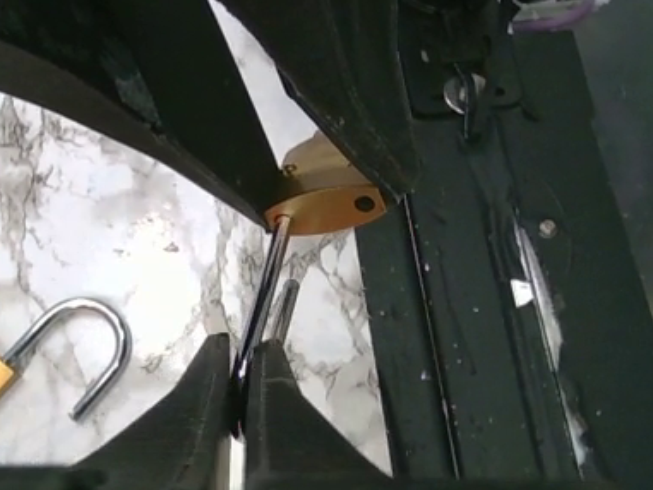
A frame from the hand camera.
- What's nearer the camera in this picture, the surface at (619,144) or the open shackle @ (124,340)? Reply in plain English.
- That would be the open shackle @ (124,340).
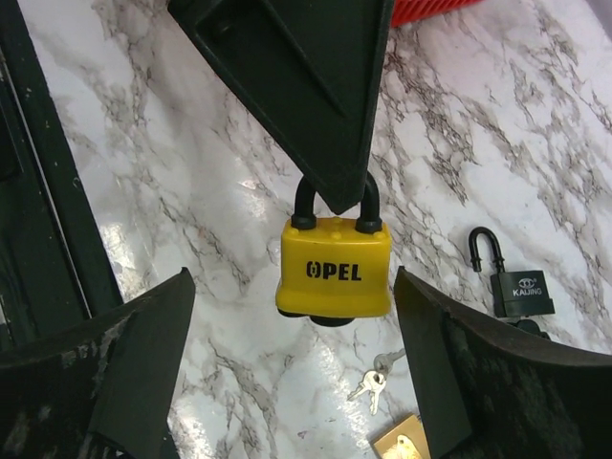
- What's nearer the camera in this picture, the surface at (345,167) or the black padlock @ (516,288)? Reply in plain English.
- That would be the surface at (345,167).
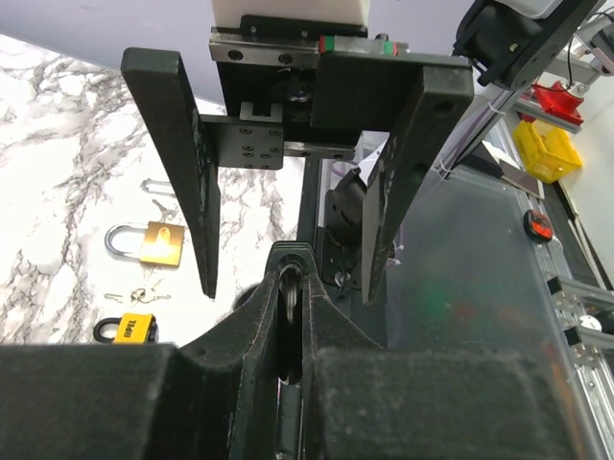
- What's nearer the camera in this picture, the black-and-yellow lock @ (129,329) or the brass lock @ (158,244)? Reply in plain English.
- That would be the black-and-yellow lock.
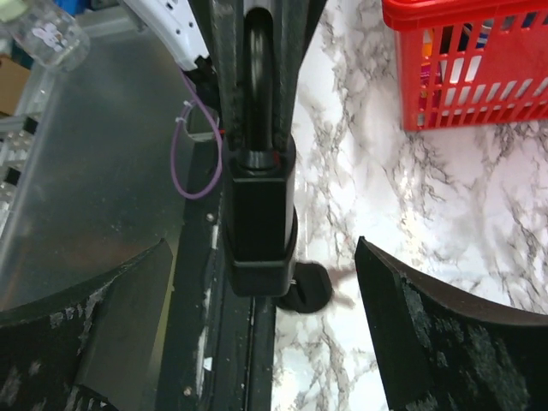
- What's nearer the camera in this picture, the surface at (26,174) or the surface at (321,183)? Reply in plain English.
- That would be the surface at (321,183).
